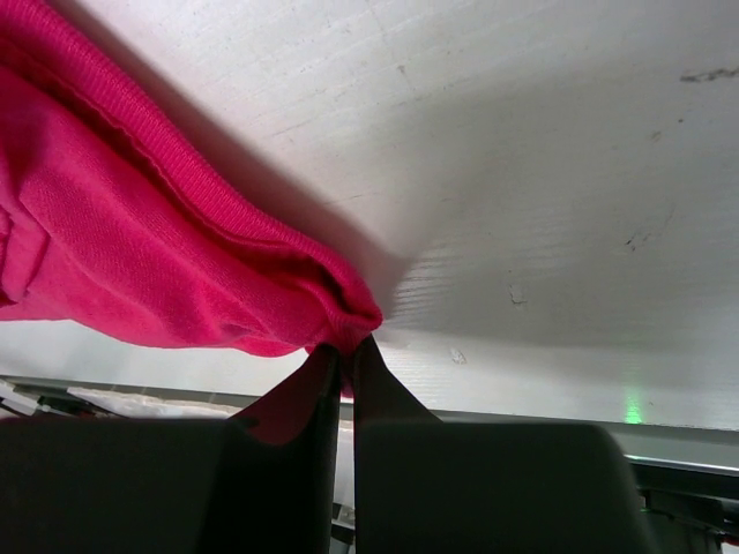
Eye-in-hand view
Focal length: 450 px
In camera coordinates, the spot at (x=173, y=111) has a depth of 92 millimetres.
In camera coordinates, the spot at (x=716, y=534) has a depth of 198 millimetres.
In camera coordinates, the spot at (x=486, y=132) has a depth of 77 millimetres.
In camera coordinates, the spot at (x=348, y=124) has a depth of 83 millimetres.
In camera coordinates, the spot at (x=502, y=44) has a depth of 63 millimetres.
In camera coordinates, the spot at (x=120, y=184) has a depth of 104 millimetres.
